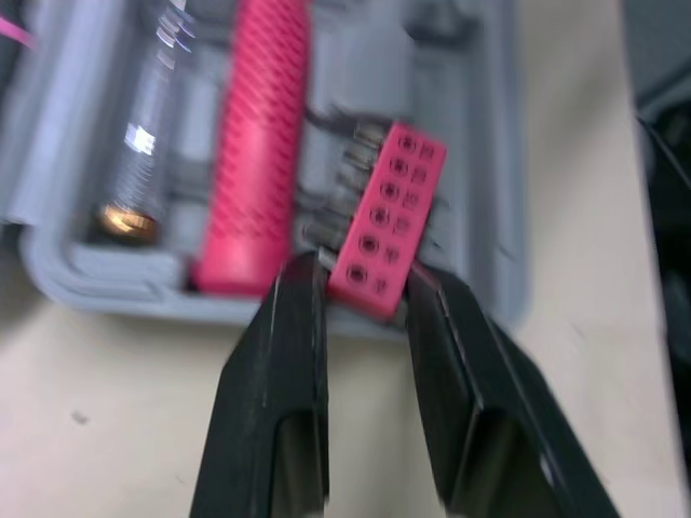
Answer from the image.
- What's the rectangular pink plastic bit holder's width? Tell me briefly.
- Probably around 1.7 cm.
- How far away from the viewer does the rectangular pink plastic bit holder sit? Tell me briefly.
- Looks like 10.0 cm.
